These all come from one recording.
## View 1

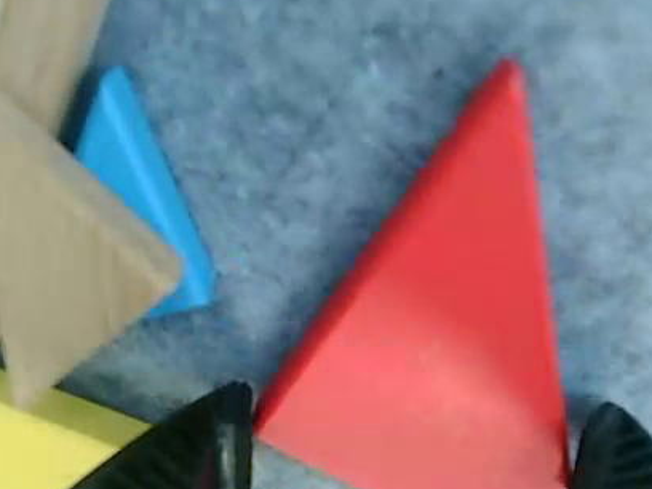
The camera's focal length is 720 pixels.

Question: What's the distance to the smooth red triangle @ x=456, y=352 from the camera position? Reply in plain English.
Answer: It's roughly 10.7 centimetres from the lens.

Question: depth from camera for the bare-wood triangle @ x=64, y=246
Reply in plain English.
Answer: I'd estimate 9.3 centimetres.

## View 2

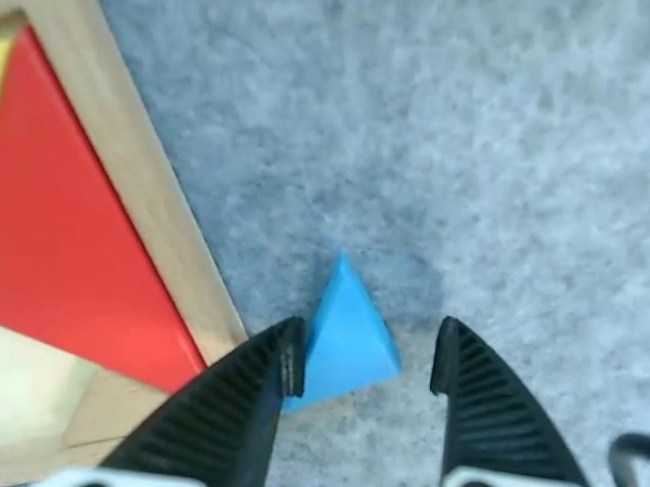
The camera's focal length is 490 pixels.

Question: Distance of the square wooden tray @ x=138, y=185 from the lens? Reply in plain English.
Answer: The depth is 10.6 centimetres.

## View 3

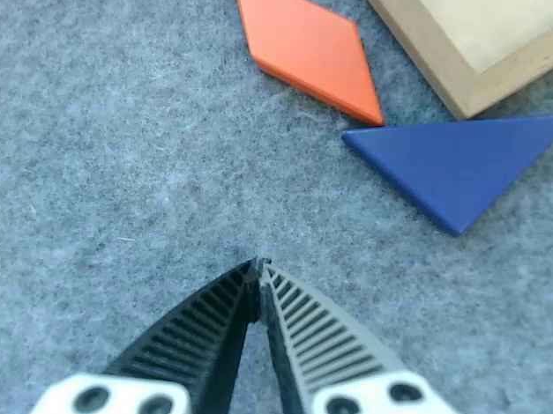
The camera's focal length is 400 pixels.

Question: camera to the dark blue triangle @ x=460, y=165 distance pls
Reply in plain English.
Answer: The depth is 12.0 centimetres.

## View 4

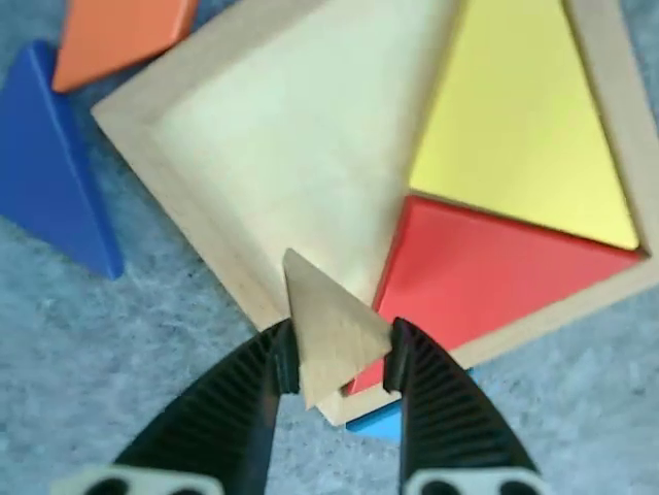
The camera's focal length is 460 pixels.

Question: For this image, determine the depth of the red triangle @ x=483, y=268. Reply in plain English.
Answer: It's about 13.3 centimetres away.

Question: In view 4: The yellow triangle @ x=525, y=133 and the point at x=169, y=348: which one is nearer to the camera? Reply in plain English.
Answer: Pretty sure it's the yellow triangle @ x=525, y=133.

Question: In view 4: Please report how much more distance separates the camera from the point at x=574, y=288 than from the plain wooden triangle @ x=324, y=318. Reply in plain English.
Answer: Depth difference is 2.4 centimetres.

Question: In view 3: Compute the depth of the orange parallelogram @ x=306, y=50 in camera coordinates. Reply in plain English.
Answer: Looks like 13.1 centimetres.

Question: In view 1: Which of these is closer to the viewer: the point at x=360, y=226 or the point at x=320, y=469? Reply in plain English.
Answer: The closer one is the point at x=360, y=226.

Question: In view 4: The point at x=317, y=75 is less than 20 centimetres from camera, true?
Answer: yes

